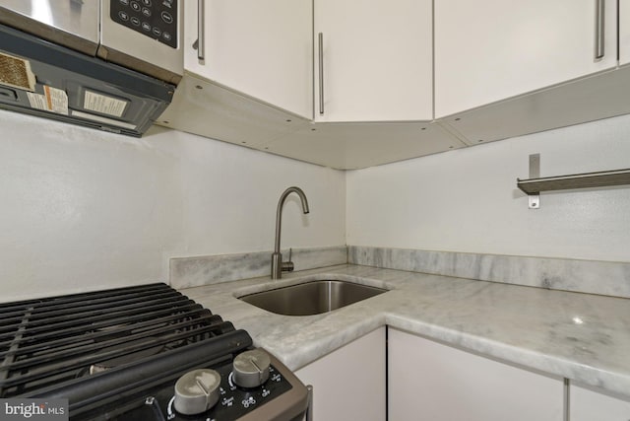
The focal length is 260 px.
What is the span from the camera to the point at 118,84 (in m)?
0.58

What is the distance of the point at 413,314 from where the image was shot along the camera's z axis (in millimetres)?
707

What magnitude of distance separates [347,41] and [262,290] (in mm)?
997

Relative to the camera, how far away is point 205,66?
66cm

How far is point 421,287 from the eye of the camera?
100 cm

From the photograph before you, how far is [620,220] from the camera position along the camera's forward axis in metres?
0.86

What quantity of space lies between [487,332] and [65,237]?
117cm

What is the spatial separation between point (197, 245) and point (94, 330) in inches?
19.4

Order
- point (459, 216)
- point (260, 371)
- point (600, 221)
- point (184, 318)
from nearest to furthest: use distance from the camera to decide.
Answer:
point (260, 371), point (184, 318), point (600, 221), point (459, 216)

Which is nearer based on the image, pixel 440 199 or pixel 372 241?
pixel 440 199

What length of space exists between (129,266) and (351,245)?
114 cm

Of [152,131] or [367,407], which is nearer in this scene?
[367,407]

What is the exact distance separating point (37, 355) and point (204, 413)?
0.33 m

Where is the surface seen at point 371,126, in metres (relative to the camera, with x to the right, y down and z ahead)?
(0.21, -0.31, 0.96)

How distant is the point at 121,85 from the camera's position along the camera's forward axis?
59cm

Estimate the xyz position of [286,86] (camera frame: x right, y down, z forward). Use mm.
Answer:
(-93, -412, 849)

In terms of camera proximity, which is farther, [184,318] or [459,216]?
[459,216]

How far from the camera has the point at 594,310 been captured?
73cm

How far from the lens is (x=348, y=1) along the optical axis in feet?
3.00

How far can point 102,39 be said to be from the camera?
1.68 feet

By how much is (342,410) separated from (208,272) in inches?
27.2

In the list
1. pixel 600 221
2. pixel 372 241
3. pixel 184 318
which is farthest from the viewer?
pixel 372 241

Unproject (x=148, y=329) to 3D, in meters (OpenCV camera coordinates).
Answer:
(-0.36, 0.25, 0.55)
